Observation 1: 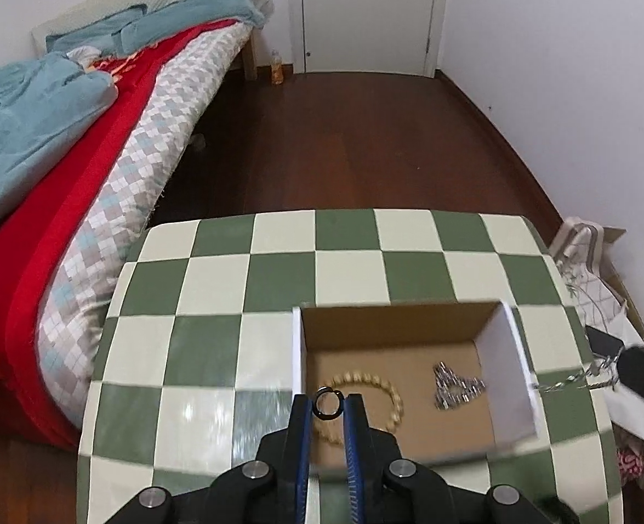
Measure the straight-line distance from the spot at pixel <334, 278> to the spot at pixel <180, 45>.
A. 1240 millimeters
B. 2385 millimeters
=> A
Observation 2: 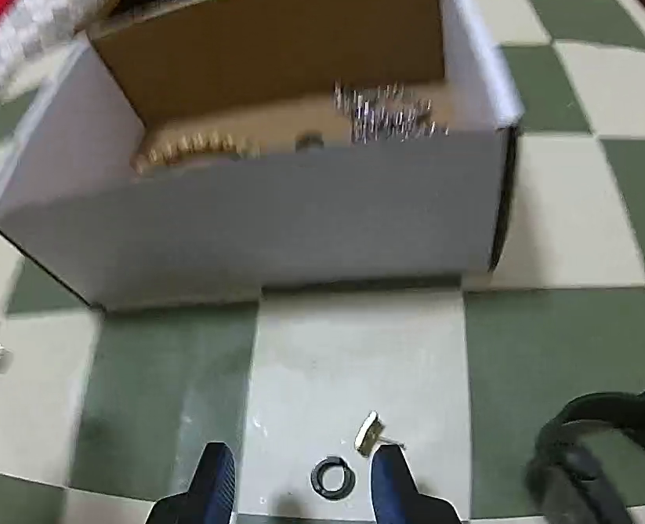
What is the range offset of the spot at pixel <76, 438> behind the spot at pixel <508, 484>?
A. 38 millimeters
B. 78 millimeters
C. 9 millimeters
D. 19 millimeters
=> A
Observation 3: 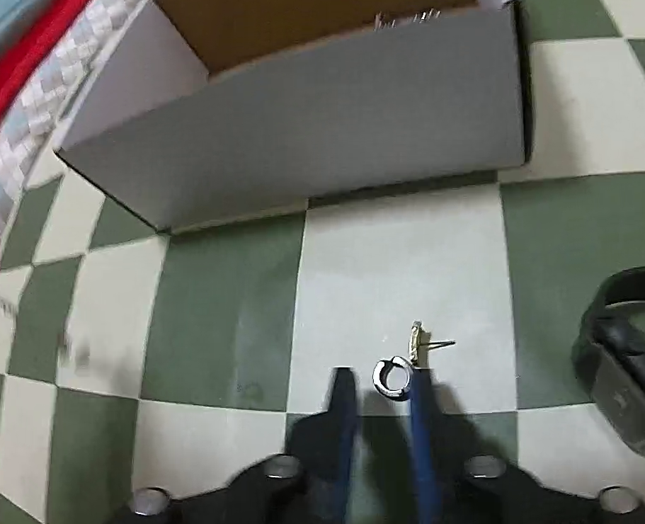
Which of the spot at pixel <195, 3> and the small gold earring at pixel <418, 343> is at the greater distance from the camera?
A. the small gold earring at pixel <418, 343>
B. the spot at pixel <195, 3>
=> B
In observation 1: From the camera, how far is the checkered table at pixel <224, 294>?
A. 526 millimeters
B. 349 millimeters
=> B
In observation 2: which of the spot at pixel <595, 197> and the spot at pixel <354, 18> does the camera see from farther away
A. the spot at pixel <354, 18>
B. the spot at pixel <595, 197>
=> A
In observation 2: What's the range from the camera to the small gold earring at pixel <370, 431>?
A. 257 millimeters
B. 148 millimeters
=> B
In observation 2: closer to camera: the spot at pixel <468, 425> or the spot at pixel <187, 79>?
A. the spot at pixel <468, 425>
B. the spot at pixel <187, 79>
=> A
